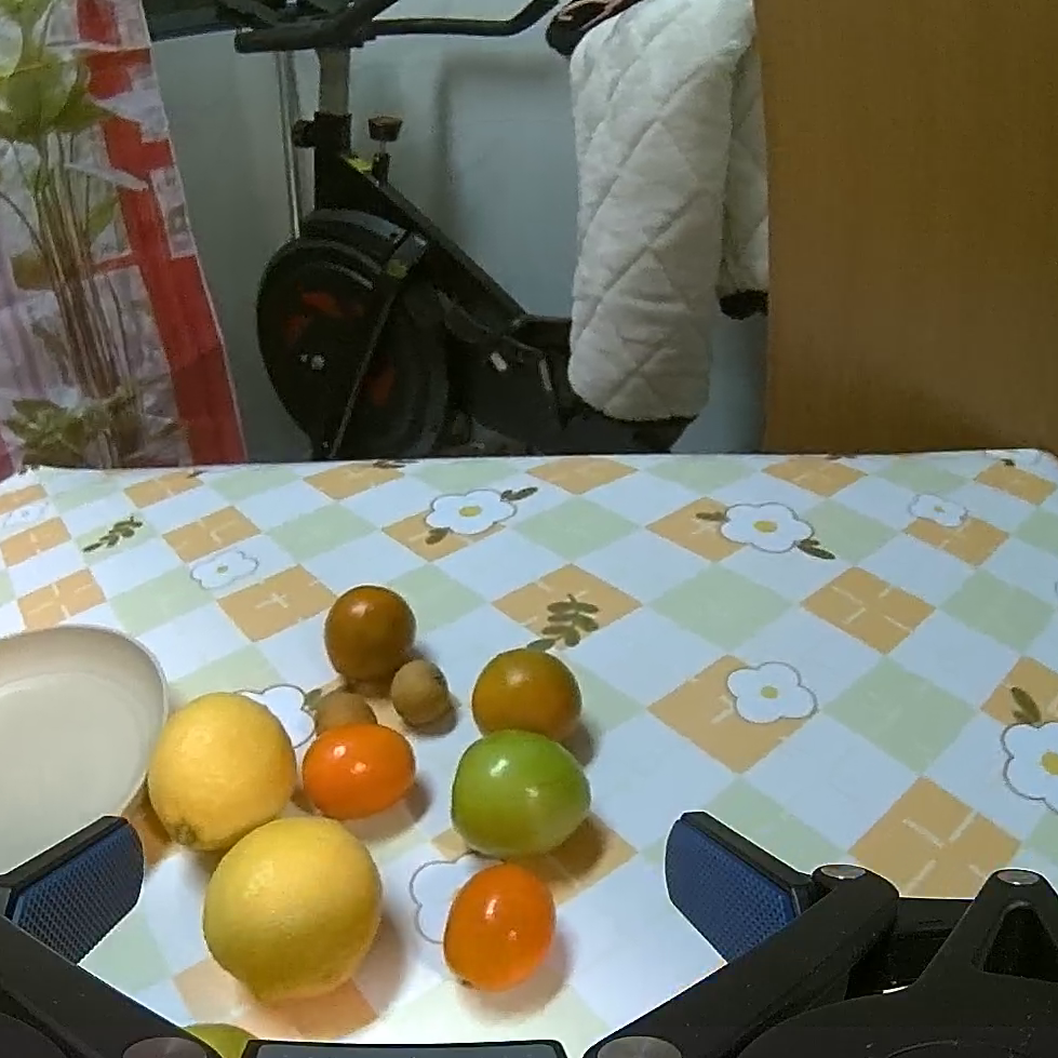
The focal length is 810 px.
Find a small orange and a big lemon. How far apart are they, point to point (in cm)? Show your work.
Small orange: at (360, 772), depth ~ 30.4 cm
Big lemon: at (293, 898), depth ~ 23.7 cm
Gap in the image plane ~ 3.4 cm
Depth gap = 30.4 - 23.7 = 6.7 cm
Straight-line distance = sqrt(gap in the image plane**2 + depth gap**2) = sqrt(3.4**2 + 6.7**2) = 7.5 cm
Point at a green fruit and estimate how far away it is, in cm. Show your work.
Position in the image: (522, 795)
Edge pixels: (452, 793), (589, 793)
Apparent span = 589 - 452 = 137 px
Real span ~ 4.8 cm
Distance = focal length * real span / apparent span = 810 * 4.8 / 137 = 28.4 cm
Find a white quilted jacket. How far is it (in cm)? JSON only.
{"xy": [666, 79], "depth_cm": 61.5}
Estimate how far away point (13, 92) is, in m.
0.791
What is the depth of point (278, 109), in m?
1.419
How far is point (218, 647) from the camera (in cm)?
42.4
